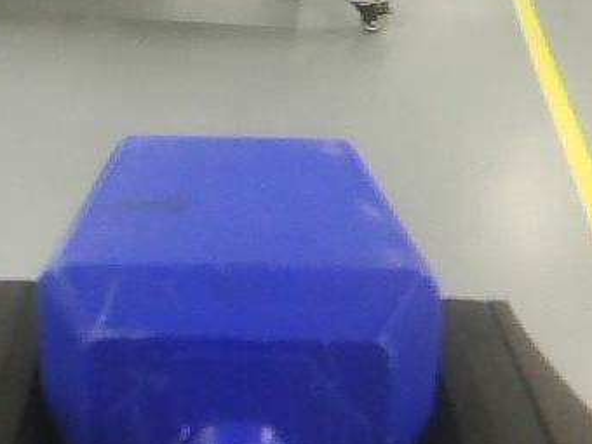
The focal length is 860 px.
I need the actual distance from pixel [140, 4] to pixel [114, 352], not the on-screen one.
2.60m.
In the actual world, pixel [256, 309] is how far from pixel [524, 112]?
2.16m.
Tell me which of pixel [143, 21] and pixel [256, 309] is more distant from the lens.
Pixel [143, 21].
